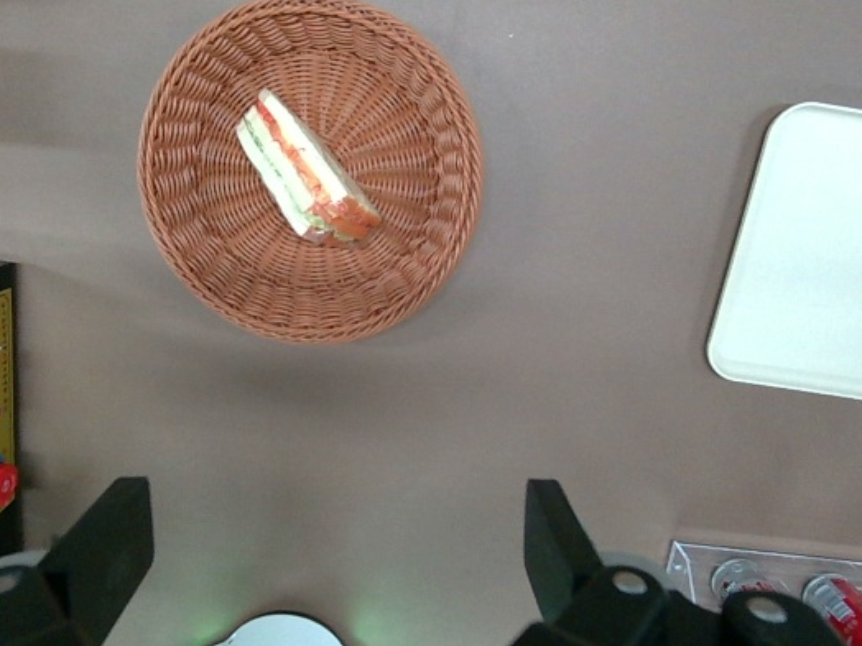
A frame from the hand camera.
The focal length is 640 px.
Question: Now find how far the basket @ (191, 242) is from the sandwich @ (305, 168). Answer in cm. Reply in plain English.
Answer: The sandwich @ (305, 168) and the basket @ (191, 242) are 15.3 cm apart.

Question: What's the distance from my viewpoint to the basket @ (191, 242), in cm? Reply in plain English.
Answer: The z-distance from the camera to the basket @ (191, 242) is 57.4 cm.

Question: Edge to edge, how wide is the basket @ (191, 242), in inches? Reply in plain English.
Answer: The basket @ (191, 242) measures 11.4 in across.

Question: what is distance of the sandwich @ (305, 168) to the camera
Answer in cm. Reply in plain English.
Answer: The sandwich @ (305, 168) appears at a camera distance of 48.6 cm.

